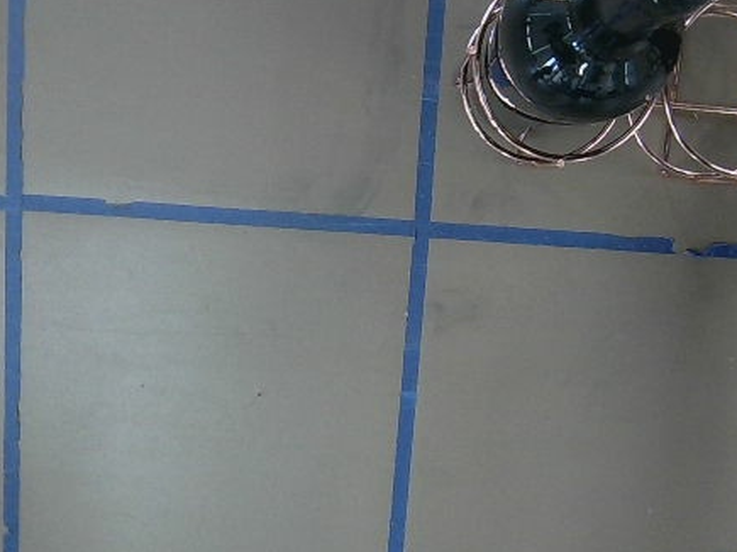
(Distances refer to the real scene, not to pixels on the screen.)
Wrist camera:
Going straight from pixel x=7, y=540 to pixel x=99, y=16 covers 332 mm.
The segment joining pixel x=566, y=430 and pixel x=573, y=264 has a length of 105 mm.
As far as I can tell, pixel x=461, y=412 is 487 mm from the camera.
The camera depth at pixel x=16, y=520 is 508 mm.
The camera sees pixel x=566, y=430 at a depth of 485 mm.
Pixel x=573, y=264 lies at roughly 471 mm from the camera.
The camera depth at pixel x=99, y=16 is 464 mm.
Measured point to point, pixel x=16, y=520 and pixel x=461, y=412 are 291 mm apart.
